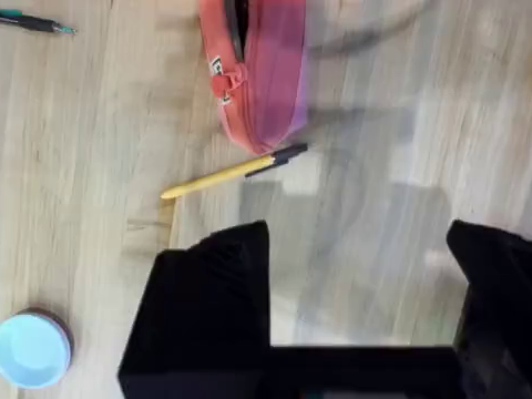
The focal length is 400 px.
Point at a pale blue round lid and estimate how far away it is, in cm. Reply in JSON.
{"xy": [30, 349], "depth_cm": 41.3}
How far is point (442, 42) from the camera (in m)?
0.356
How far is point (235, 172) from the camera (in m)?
0.377
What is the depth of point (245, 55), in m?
0.288
